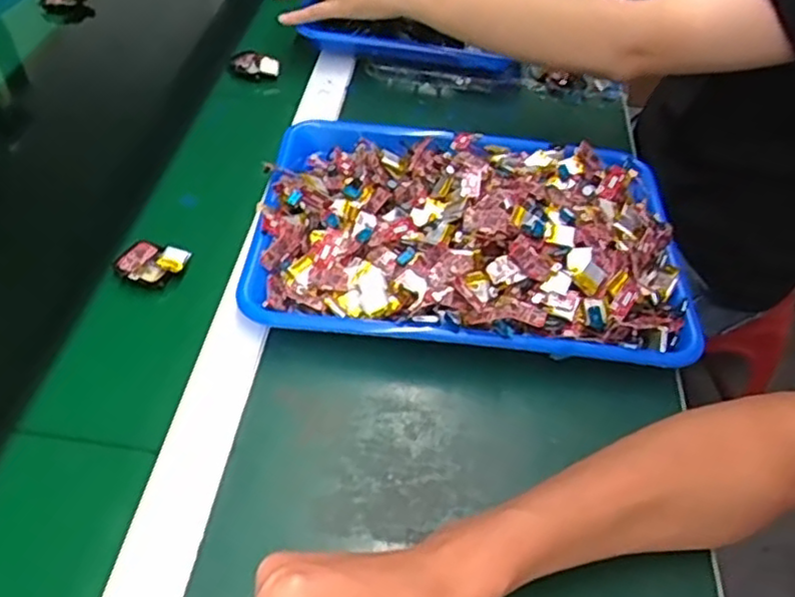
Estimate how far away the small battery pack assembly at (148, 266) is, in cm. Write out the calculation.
Edges: (117, 257), (183, 271)
Physical size: about 5.2 cm
Size in pixels = sqrt((183 - 117)^2 + (271 - 257)^2) = 67 px
Focal length: about 700 px
Distance from the camera = focal length * physical size / size in pixels = 700 * 5.2 / 67 = 54.3 cm
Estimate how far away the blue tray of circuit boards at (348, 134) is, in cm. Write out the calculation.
Edges: (236, 289), (704, 339)
Physical size: about 37.3 cm
Size in pixels = sqrt((704 - 236)^2 + (339 - 289)^2) = 471 px
Distance from the camera = focal length * physical size / size in pixels = 700 * 37.3 / 471 = 55.4 cm
